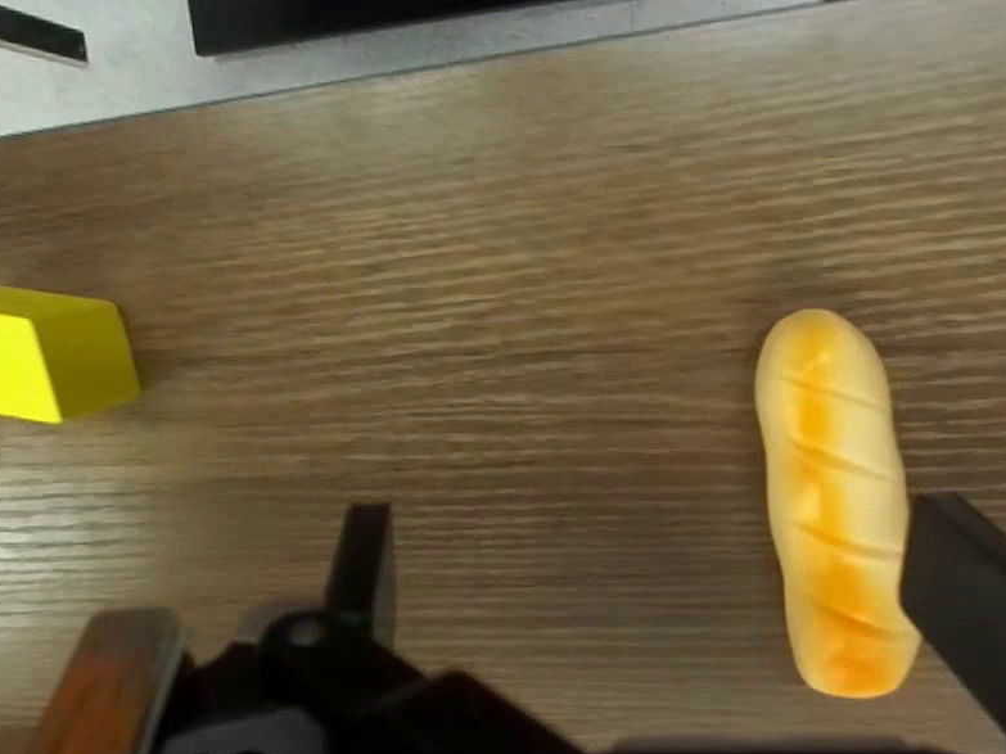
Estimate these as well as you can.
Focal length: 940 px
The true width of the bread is 0.03 m.
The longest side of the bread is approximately 0.10 m.
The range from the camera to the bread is 0.22 m.
